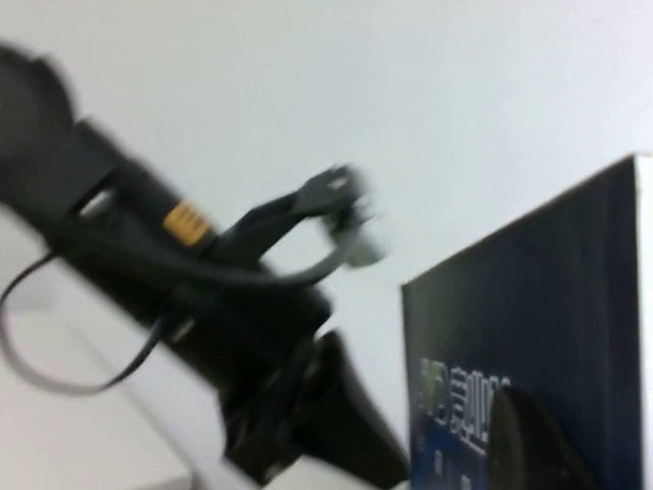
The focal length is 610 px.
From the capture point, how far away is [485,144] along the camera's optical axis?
0.710 m

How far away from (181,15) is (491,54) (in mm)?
448

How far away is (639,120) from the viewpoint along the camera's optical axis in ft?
2.046

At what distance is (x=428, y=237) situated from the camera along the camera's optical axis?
0.751 meters

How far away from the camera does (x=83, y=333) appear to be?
45.80 inches

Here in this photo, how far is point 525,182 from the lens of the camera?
691mm

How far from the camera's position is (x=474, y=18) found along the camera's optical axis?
2.299ft

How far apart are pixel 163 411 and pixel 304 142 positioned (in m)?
0.528

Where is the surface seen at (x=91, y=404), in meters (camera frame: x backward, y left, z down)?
(-1.000, 0.365, 0.246)

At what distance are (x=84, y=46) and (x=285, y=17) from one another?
361mm

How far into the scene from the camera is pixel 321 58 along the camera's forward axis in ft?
2.610

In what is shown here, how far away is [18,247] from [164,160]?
1.342ft

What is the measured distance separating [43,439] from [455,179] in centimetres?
67.8

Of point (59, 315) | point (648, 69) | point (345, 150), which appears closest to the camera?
point (648, 69)

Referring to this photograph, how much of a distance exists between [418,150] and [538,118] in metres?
0.139

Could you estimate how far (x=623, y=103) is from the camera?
63.0 centimetres

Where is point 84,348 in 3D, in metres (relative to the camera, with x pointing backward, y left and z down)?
(-1.138, 0.429, 0.177)

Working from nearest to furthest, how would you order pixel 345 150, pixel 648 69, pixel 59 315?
pixel 648 69
pixel 345 150
pixel 59 315

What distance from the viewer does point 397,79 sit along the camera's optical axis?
0.752m

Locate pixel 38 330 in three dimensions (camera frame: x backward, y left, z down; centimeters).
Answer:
(-116.0, 52.3, 14.6)

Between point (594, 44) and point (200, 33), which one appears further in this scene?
point (200, 33)

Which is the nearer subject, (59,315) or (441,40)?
(441,40)
